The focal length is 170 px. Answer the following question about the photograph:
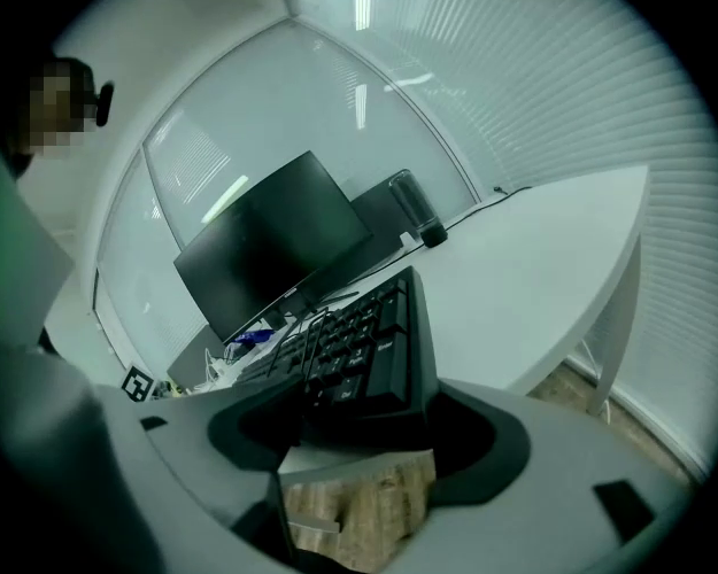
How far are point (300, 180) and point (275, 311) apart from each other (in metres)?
0.487

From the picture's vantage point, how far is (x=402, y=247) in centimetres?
61.4

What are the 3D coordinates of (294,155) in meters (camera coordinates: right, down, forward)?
(-0.257, -0.527, 0.576)

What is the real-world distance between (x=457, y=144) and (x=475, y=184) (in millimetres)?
173

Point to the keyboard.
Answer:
(363, 333)

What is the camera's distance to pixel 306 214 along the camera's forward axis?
49.3 centimetres

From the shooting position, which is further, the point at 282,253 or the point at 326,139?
the point at 326,139

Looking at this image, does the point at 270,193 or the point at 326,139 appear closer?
the point at 270,193

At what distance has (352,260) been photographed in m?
0.619

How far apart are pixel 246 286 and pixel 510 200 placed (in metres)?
0.799

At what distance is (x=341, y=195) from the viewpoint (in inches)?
19.75

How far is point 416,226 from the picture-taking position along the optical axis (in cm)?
43.4

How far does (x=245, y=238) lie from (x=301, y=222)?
0.606 feet

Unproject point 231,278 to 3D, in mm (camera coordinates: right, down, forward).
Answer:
(-400, -28, 474)

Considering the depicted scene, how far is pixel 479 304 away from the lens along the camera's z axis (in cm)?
15.0

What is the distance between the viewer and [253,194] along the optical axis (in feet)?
1.519

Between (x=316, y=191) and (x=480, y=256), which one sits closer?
(x=480, y=256)

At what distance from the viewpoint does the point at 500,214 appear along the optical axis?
0.317 metres
